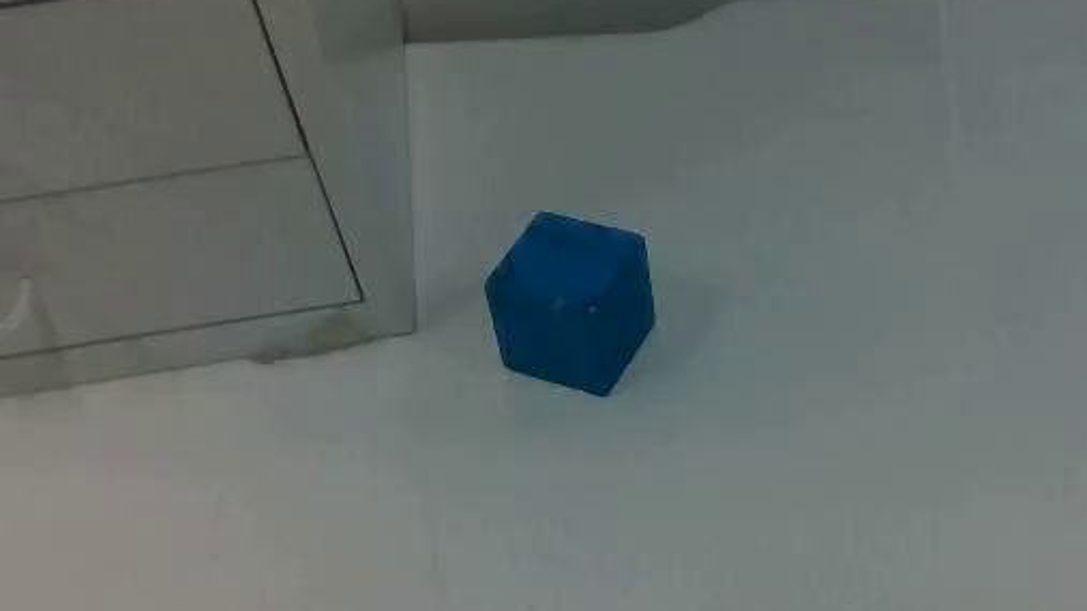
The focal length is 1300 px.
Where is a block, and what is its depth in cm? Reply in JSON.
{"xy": [569, 299], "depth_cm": 50.3}
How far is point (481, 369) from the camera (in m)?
0.55
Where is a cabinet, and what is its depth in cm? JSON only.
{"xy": [172, 153], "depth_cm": 48.1}
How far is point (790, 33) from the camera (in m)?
0.70
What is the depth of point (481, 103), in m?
0.68
